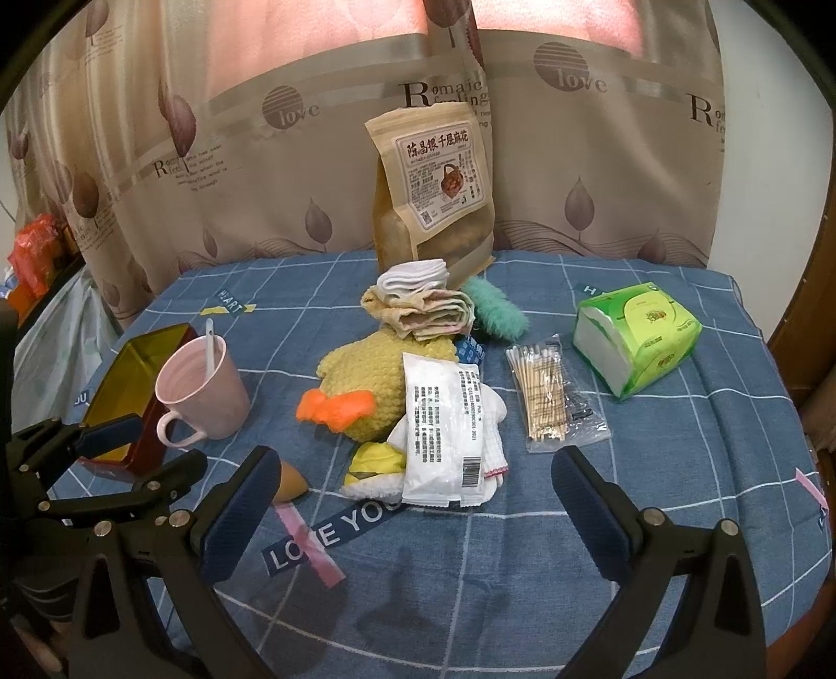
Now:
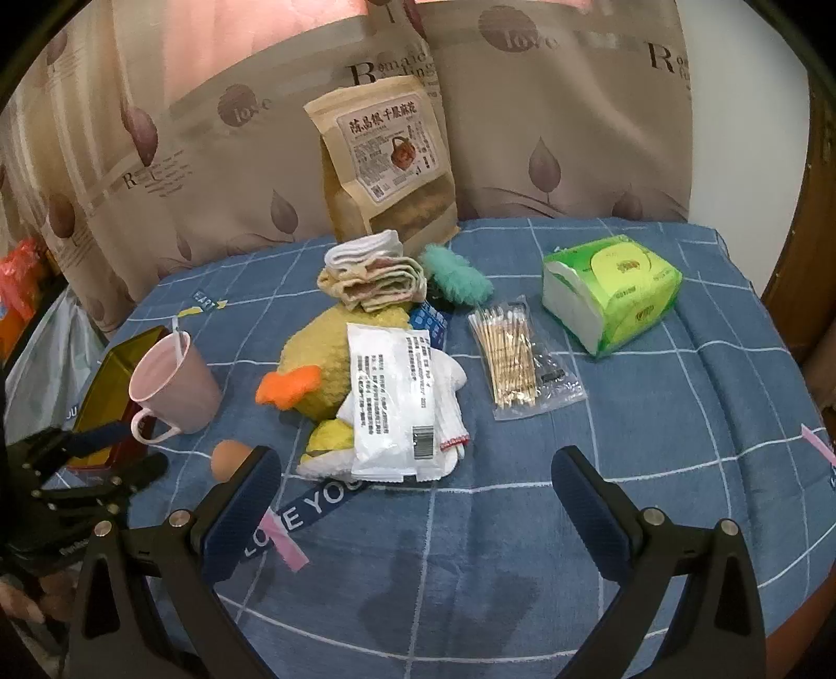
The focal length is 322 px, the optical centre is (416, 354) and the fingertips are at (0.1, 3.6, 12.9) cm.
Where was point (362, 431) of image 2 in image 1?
[415, 459]
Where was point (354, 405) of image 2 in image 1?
[408, 433]
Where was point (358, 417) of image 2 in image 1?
[412, 445]
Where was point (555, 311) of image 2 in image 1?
[585, 351]
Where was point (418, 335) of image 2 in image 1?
[470, 369]
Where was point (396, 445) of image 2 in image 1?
[447, 474]
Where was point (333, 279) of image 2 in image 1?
[379, 302]
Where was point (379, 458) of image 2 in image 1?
[430, 485]
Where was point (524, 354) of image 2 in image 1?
[557, 393]
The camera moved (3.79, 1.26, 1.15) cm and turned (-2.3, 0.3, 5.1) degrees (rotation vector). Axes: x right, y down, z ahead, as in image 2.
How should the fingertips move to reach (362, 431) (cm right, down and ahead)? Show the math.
Same point in image 1: (415, 459)
Lens distortion: small
With the camera's turn undone = (415, 459) rotated by (2.3, -0.3, -5.1) degrees = (422, 445)
Disparity in x = 422 − 362 = 60 px
Pixels from centre = 422 − 416 = 6 px
Depth = (focal length × move right − pixels from centre × move ahead) ÷ disparity = (322 × 3.79 − 6 × 1.15) ÷ 60 = (1220.38 − 6.9) ÷ 60 = 1213.48 ÷ 60 = 20.2 cm
Right of the camera ≈ -3.5 cm
Down from the camera ≈ 5.0 cm
Offset = (right, down, depth) − fingertips = (-3.5, 5.0, 20.2) − (0.1, 3.6, 12.9) = (-3.6, 1.4, 7.3) cm
Is that point where the fingertips would close? no
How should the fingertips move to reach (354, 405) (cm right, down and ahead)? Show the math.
Same point in image 1: (408, 433)
Lens distortion: small
With the camera's turn undone = (408, 433) rotated by (2.3, -0.3, -5.1) degrees = (413, 420)
Disparity in x = 413 − 354 = 59 px
Pixels from centre = 413 − 416 = -3 px
Depth = (focal length × move right − pixels from centre × move ahead) ÷ disparity = (322 × 3.79 − (-3) × 1.15) ÷ 59 = (1220.38 − (-3.45)) ÷ 59 = 1223.83 ÷ 59 = 20.7 cm
Right of the camera = (x − centre x) × depth ÷ focal length = (354 − 416) × 20.7 ÷ 322 = -4.0 cm
Down from the camera = (y − centre y) × depth ÷ focal length = (405 − 354) × 20.7 ÷ 322 = 3.3 cm
Offset = (right, down, depth) − fingertips = (-4.0, 3.3, 20.7) − (0.1, 3.6, 12.9) = (-4.1, -0.3, 7.8) cm
Is that point where the fingertips would close? no
